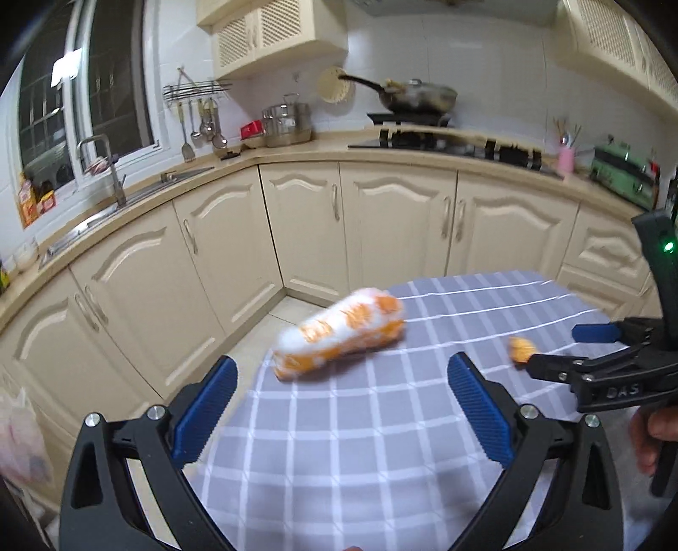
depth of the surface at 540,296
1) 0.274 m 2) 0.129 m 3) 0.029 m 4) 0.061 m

1) 0.274 m

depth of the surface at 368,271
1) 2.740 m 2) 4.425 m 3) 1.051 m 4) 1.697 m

3) 1.051 m

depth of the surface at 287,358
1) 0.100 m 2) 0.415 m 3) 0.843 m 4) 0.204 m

4) 0.204 m

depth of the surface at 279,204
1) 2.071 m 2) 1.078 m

2) 1.078 m

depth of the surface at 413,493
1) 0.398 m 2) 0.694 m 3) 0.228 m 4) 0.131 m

4) 0.131 m

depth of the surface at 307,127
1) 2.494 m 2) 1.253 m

2) 1.253 m

